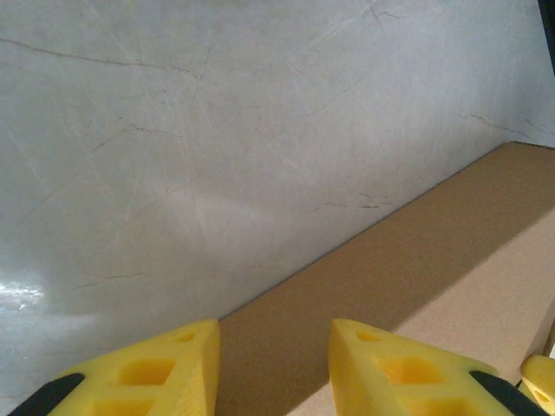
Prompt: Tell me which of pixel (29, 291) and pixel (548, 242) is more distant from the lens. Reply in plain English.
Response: Pixel (548, 242), it's more distant.

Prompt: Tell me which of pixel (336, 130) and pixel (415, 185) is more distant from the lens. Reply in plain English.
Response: Pixel (415, 185), it's more distant.

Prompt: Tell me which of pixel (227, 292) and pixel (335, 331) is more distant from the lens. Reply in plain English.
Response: Pixel (227, 292), it's more distant.

